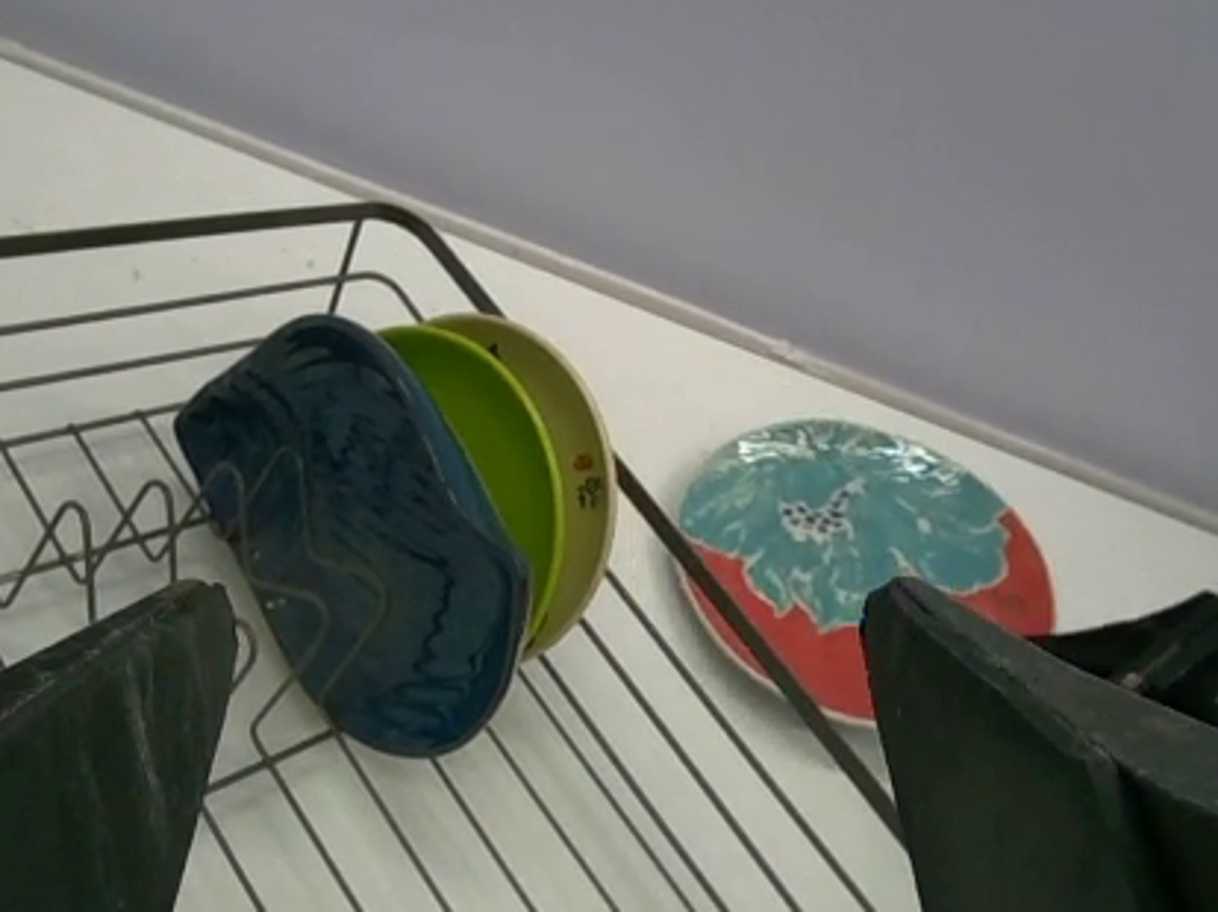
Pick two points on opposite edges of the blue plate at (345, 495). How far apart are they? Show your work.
True span ~ 16.1 cm
Edges: (262, 342), (471, 734)
Apparent span = sqrt((471 - 262)**2 + (734 - 342)**2) = 444 px
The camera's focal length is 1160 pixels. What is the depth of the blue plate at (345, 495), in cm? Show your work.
Depth = focal length * true span / apparent span = 1160 * 16.1 / 444 = 42.1 cm
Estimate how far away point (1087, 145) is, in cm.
71.2
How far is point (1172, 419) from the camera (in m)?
0.881
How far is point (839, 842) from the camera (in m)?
0.545
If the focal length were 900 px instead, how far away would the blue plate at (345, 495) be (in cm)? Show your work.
Depth = focal length * true span / apparent span = 900 * 16.1 / 444 = 32.6 cm
